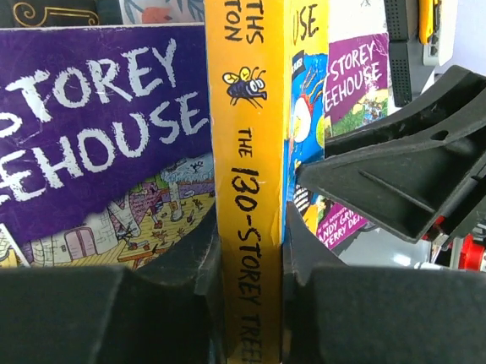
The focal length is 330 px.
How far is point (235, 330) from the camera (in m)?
0.103
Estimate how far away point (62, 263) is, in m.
0.122
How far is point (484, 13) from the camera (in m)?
0.564
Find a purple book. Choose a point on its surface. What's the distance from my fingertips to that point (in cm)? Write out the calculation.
Where the fingertips would meet: at (258, 207), depth ≈ 14.9 cm
Purple book: at (106, 104), depth ≈ 11.3 cm
Forward = object depth − fingertip depth = 11.3 − 14.9 = -3.6 cm
Right of the fingertips ≈ -5.1 cm
Down from the fingertips ≈ -4.0 cm
Distance = √(forward² + right² + down²) = √((-3.6)² + (-5.1)² + (-4.0)²) = 7.4 cm
